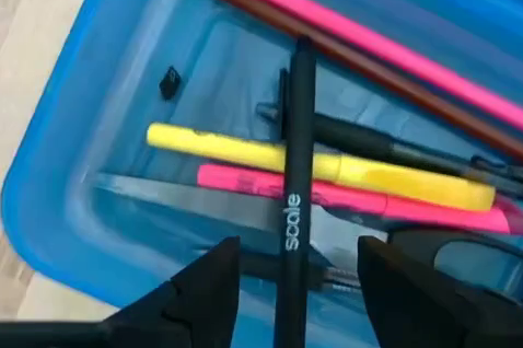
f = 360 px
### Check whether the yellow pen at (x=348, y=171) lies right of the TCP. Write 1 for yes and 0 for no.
1

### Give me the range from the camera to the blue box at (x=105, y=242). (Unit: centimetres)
13.3

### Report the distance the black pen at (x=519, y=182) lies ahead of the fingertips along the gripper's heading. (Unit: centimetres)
2.8

